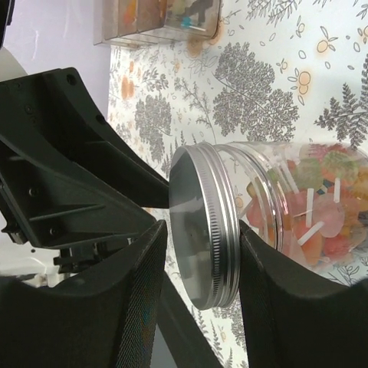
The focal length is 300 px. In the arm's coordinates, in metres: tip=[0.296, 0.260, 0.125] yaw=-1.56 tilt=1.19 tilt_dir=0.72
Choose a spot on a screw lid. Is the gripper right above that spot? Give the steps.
Screw lid: at (188, 222)
Spot straight below the gripper: (199, 225)
Offset right in the picture ~ -0.004 m
Offset up in the picture ~ 0.001 m
Picture right, in the arm's axes = (cos(yaw), sin(yaw)) = (cos(-1.56), sin(-1.56)) = (0.011, -1.000)
Picture up, in the arm's axes = (-sin(yaw), cos(yaw)) = (1.000, 0.011)
Move = offset right * picture right + offset up * picture up = -0.004 * (0.011, -1.000) + 0.001 * (1.000, 0.011) = (0.001, 0.004) m
Target = tip + move = (0.296, 0.260) + (0.001, 0.004) = (0.297, 0.264) m
Distance to move = sqrt(0.001**2 + 0.004**2) = 0.004 m
Lined up (within 0.02 m)? 0.004 < 0.02, so yes
